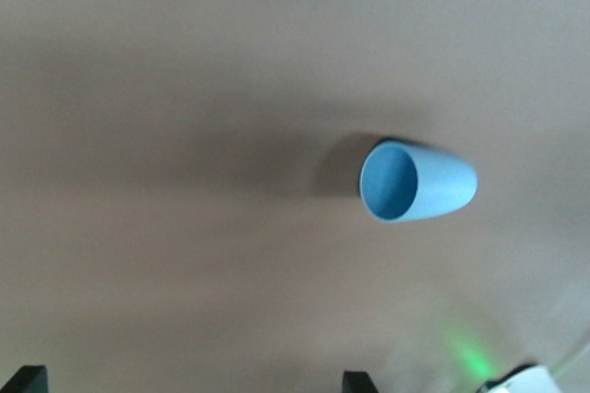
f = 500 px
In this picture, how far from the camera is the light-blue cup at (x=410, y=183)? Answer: around 50.7 cm
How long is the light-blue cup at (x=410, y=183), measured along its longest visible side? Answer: around 12.2 cm
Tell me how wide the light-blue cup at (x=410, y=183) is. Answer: around 7.2 cm
